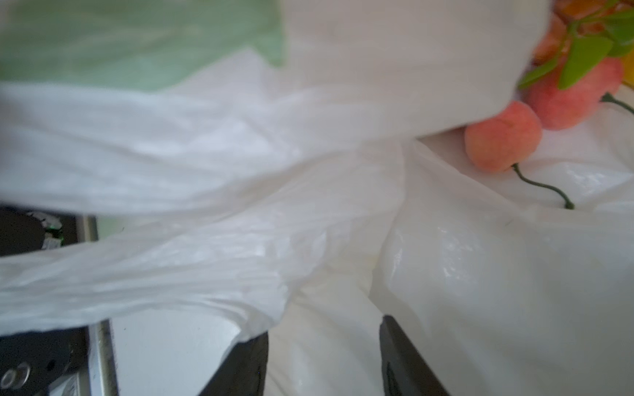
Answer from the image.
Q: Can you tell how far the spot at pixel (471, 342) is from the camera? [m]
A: ~0.129 m
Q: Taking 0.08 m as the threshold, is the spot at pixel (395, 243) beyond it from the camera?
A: Yep
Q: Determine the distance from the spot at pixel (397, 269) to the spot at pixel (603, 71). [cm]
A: ~14.8 cm
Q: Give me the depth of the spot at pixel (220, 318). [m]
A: ~0.159 m
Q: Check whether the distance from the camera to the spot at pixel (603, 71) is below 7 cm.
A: Nope
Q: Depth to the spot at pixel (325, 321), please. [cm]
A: ~14.7 cm
